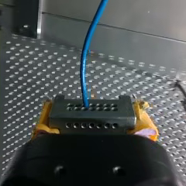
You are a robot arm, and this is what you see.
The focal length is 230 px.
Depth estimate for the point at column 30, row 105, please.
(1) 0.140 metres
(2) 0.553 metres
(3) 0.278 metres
(2)
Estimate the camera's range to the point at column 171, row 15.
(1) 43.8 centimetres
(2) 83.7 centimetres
(1)
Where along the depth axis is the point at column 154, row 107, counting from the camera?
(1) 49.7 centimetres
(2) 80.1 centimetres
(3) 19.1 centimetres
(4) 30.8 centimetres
(1)
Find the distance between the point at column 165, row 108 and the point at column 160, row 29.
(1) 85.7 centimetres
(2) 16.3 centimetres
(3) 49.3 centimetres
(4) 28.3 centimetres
(2)
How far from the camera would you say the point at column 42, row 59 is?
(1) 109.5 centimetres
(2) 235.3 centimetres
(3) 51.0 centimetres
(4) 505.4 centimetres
(3)
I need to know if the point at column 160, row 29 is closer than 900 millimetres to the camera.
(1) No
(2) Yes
(2)
